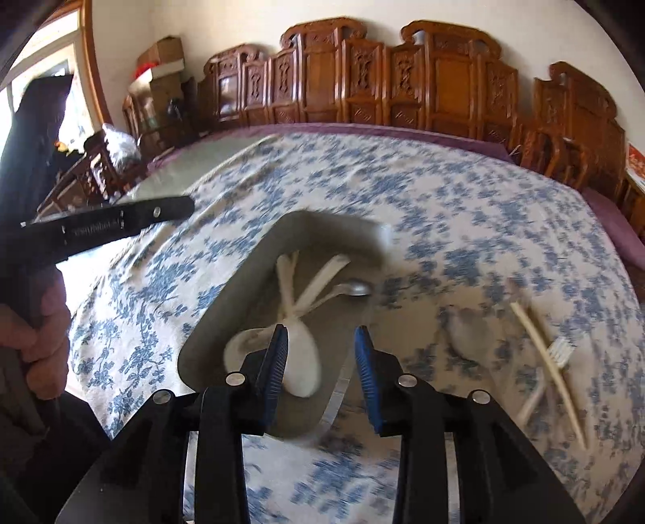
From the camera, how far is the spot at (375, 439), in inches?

Looks like 6 in.

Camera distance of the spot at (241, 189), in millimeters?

440 mm.

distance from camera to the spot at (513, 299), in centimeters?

I'd say 22 cm.

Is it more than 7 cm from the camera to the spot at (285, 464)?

Yes

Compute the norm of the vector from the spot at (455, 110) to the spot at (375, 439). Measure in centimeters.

Estimated: 132 cm.

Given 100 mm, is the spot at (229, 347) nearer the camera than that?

No

